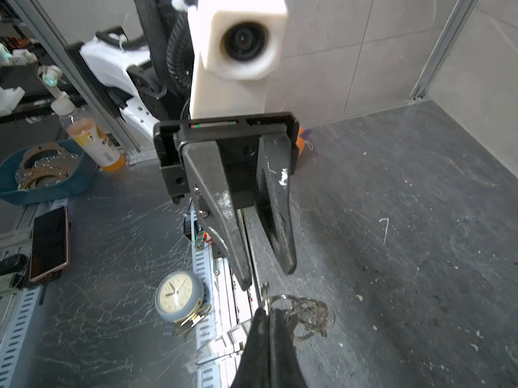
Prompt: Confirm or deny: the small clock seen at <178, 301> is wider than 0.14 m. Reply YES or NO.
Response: NO

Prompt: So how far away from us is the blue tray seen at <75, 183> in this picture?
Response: I'd estimate 0.577 m.

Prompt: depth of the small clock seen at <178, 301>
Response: It's 0.406 m away.

